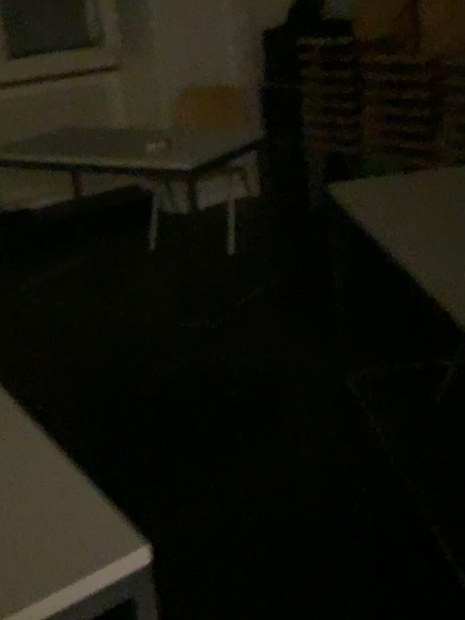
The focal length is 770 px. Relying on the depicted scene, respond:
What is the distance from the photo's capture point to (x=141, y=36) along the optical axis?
15.2 feet

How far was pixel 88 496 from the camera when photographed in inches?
42.6

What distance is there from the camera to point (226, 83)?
4812 millimetres

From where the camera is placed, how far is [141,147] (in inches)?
136

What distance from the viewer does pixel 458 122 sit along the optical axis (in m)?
3.58

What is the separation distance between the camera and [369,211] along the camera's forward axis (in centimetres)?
217

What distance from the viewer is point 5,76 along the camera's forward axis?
4.59 metres

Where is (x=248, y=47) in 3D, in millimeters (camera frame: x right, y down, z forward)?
(101, -1677, 4892)

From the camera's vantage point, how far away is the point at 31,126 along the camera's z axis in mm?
4683

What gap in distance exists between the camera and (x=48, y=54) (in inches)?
184

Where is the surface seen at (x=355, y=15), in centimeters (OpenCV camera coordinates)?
(73, -174, 453)

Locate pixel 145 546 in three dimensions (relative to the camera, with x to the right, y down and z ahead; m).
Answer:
(-0.12, 0.31, 1.02)
